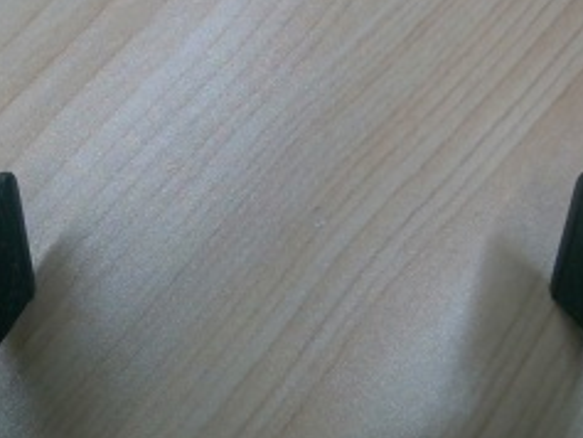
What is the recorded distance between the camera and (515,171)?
0.108m

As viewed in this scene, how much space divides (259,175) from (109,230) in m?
0.030

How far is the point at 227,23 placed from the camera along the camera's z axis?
0.115m

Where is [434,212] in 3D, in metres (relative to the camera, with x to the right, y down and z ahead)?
(0.027, -0.001, 0.103)

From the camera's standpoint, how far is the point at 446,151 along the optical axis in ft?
0.354

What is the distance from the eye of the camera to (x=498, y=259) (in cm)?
10.1

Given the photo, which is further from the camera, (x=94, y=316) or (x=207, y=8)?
(x=207, y=8)

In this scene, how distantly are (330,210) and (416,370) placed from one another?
0.032 meters

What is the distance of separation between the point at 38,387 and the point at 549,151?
105 mm

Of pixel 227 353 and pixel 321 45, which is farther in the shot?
pixel 321 45

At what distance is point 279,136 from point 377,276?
33mm

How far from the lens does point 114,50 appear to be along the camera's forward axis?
4.36 inches

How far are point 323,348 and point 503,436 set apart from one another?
32mm

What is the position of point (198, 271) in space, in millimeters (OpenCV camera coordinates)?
(-17, 9, 95)

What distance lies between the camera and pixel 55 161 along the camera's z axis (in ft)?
0.330

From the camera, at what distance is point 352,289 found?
0.096 meters

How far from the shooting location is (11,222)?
0.250 feet

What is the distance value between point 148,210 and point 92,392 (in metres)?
0.033

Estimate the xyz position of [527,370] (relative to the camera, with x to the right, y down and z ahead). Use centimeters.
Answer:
(4.0, 2.6, 9.4)

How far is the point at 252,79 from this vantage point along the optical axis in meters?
0.111

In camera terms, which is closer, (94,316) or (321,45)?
(94,316)
